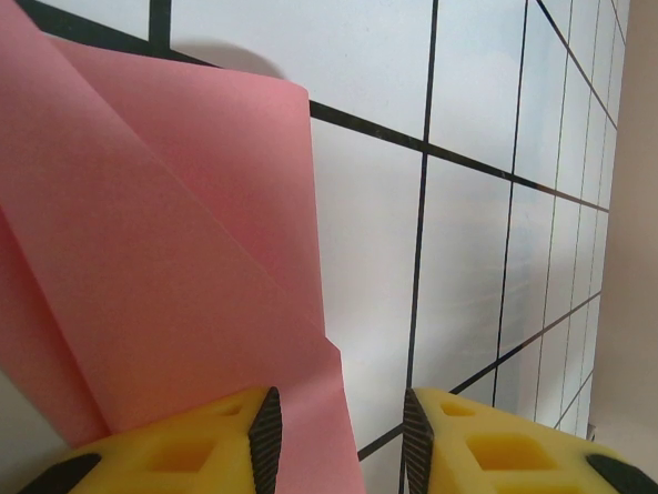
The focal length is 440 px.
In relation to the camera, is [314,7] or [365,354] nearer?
[314,7]

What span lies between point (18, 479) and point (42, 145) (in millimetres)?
49

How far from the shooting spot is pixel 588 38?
0.35 metres

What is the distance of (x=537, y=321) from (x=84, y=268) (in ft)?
0.97

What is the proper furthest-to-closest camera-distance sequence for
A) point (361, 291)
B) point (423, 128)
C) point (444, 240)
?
1. point (444, 240)
2. point (423, 128)
3. point (361, 291)

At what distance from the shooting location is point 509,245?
235 mm

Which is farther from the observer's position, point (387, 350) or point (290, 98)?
point (387, 350)

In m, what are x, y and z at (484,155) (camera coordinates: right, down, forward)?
(0.070, -0.041, 0.197)

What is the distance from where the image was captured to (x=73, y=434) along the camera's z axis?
70 millimetres

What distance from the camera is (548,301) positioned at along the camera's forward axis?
0.32 metres

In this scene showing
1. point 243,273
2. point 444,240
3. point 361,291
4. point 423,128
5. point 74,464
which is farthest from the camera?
point 444,240

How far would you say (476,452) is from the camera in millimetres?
69

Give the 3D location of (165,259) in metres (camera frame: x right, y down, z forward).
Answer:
(-0.029, 0.002, 0.079)

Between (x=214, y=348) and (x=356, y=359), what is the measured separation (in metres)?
0.05

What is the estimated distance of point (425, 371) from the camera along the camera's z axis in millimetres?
169

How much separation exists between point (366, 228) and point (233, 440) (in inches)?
2.95

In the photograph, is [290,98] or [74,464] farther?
[290,98]

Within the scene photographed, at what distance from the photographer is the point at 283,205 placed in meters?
0.10

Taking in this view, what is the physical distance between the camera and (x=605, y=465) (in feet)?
0.20

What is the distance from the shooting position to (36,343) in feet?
0.21

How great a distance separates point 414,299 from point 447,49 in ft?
0.30

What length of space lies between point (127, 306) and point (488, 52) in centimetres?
18.3

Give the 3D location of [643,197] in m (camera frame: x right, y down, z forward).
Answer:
(0.412, -0.065, 0.564)
